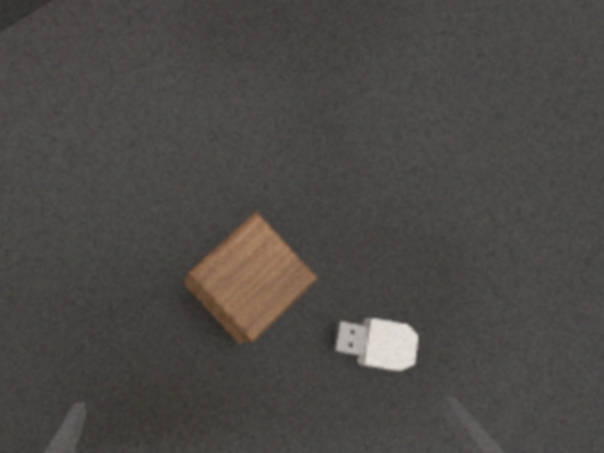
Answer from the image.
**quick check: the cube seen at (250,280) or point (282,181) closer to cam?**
cube seen at (250,280)

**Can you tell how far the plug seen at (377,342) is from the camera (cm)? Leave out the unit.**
23.2

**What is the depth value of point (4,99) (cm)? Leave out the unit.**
22.3

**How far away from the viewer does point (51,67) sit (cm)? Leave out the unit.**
23.0

